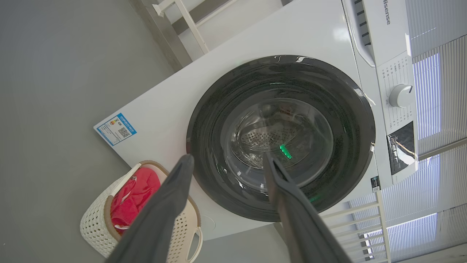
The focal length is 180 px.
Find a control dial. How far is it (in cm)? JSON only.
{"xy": [400, 95], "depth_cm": 38.0}
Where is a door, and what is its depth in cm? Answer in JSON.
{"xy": [219, 110], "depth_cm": 41.6}
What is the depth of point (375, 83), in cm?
38.3
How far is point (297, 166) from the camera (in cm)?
52.6
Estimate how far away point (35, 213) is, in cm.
32.9
